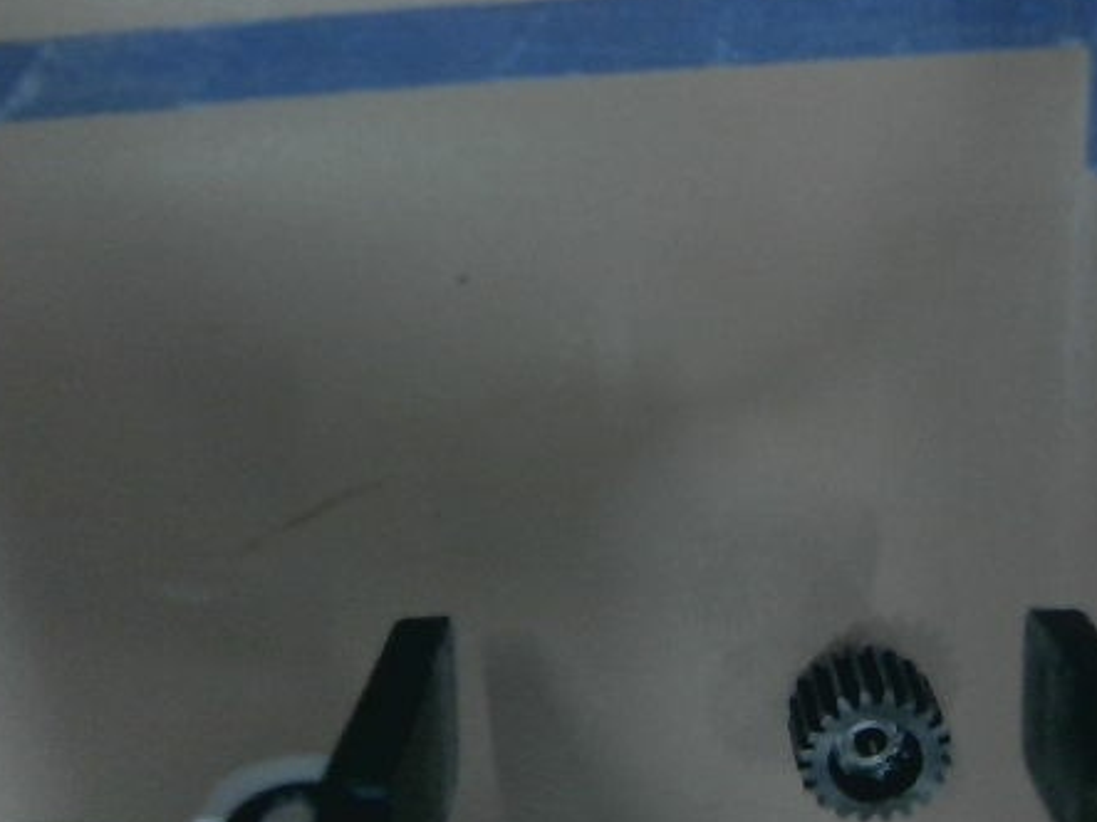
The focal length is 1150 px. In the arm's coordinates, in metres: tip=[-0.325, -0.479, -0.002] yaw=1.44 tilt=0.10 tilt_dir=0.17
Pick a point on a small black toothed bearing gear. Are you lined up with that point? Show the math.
Small black toothed bearing gear: pixel (872, 746)
Going straight down, the gripper lands at: (730, 630)
Error right in the picture ≈ 0.020 m
Error up in the picture ≈ -0.016 m
Picture right, in the arm's axes = (cos(yaw), sin(yaw)) = (cos(1.44), sin(1.44)) = (0.130, 0.991)
Picture up, in the arm's axes = (-sin(yaw), cos(yaw)) = (-0.991, 0.130)
Move = error right × picture right + error up × picture up = 0.020 × (0.130, 0.991) + (-0.016) × (-0.991, 0.130) = (0.018, 0.018) m
Goal = tip + move = (-0.325, -0.479) + (0.018, 0.018) = (-0.307, -0.461) m
Distance to move = √(0.018² + 0.018²) = 0.025 m
Lined up (within 0.02 m)? 0.025 ≥ 0.02, so no
